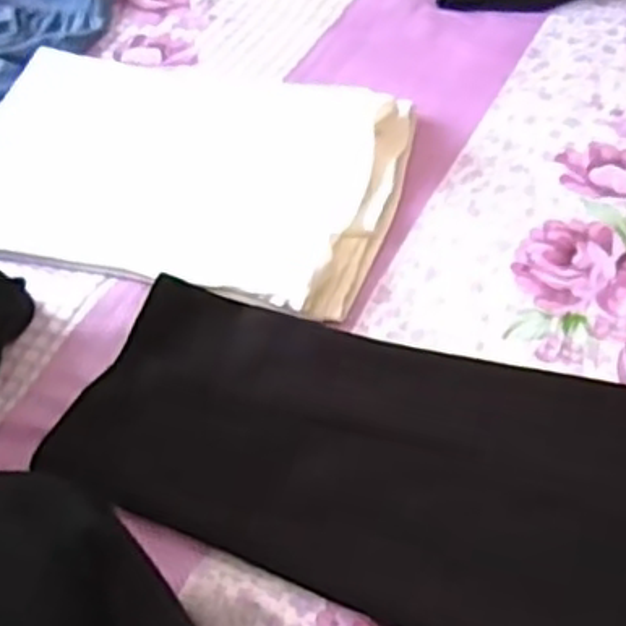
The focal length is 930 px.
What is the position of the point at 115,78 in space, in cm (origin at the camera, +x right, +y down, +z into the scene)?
(-17.6, -21.1, 87.0)

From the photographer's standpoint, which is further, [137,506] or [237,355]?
[237,355]

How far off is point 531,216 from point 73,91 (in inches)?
16.74

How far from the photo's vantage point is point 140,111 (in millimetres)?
843

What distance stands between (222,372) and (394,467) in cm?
14.8

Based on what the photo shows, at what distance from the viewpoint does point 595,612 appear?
1.676 ft

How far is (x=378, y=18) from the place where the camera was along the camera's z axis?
0.886 metres

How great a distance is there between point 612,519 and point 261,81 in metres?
0.512

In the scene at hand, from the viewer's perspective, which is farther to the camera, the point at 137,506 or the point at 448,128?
the point at 448,128

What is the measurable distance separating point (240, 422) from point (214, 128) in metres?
0.310

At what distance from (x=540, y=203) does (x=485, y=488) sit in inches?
10.66

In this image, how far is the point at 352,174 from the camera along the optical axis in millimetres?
733

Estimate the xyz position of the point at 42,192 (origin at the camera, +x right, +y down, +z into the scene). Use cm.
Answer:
(-21.8, -9.8, 78.6)

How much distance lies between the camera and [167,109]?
33.24 inches

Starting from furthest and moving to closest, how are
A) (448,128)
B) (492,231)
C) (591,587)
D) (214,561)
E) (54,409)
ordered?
(448,128), (492,231), (54,409), (214,561), (591,587)

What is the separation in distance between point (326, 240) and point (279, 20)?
0.309 m

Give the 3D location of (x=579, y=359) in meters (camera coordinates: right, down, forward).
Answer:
(0.183, 0.032, 0.625)

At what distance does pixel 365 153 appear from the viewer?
73.8cm

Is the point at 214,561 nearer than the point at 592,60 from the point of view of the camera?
Yes

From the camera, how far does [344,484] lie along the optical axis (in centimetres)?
57.0

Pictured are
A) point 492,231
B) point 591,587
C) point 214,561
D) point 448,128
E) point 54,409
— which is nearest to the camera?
point 591,587

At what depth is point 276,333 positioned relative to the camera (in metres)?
0.660

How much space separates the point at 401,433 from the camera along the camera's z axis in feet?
1.865
